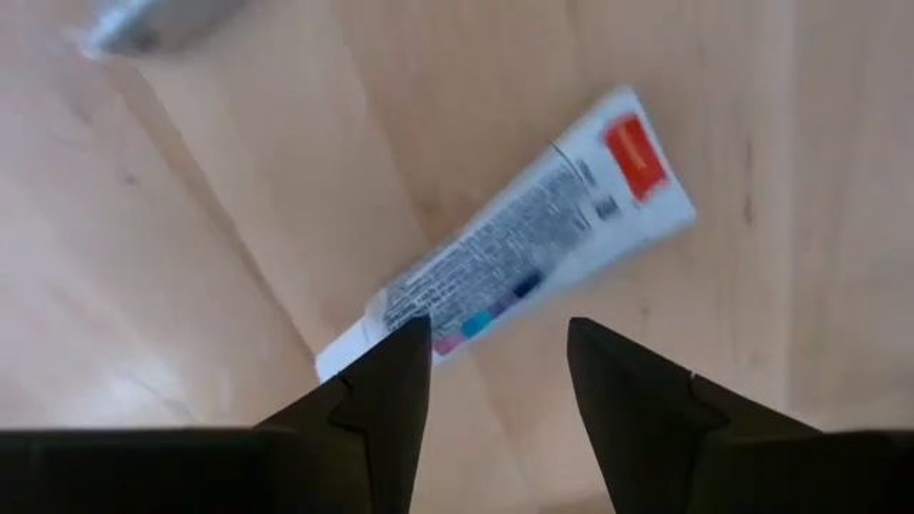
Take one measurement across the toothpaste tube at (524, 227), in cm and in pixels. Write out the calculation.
True size ≈ 9.1 cm
Edge pixels: (359, 320), (661, 152)
Size in the image = √((661 − 359)² + (320 − 152)²) = 346 px
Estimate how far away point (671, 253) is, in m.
0.128
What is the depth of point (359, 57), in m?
0.103
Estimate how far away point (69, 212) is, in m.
0.119
